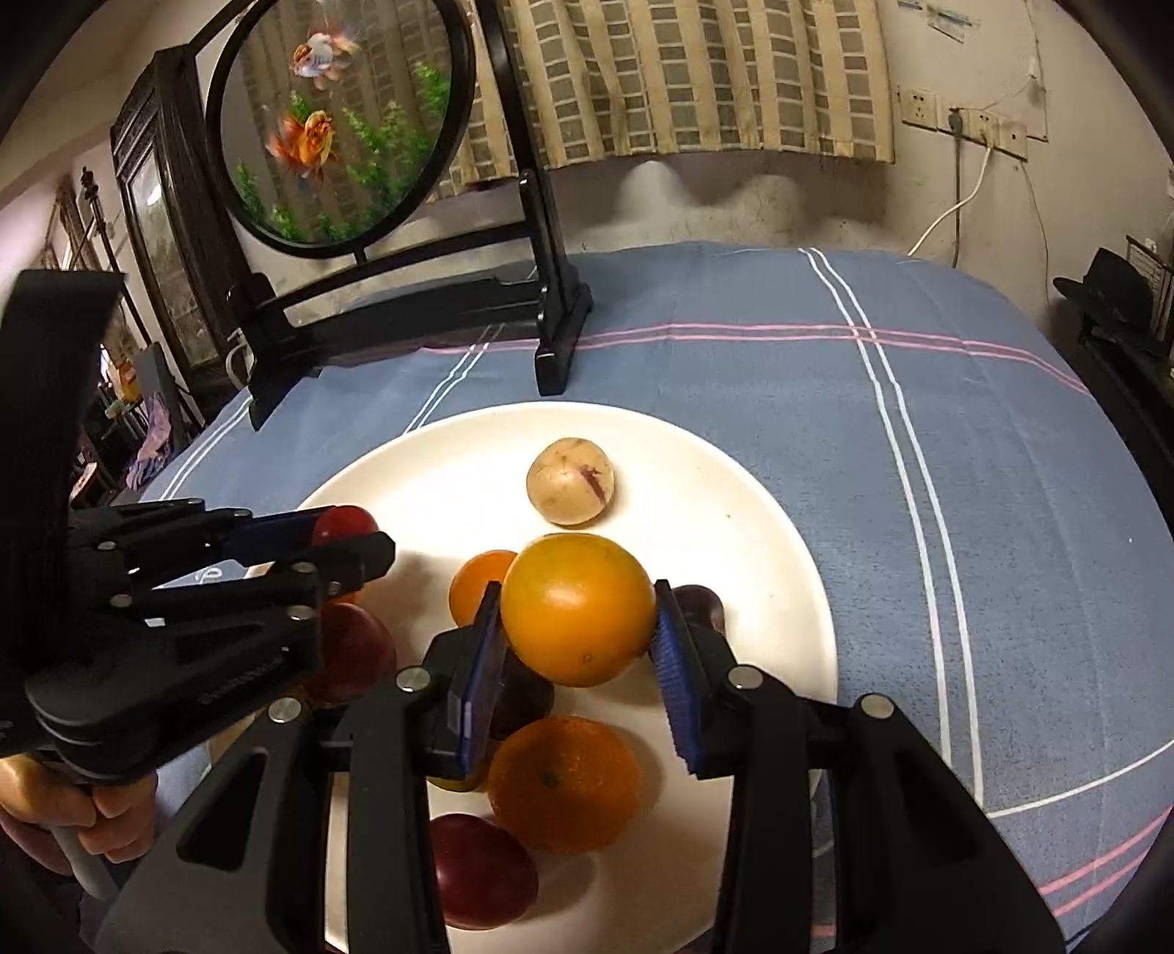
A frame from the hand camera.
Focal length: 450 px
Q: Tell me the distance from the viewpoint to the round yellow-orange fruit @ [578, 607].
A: 93 mm
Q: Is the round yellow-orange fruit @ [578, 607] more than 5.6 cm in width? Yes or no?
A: no
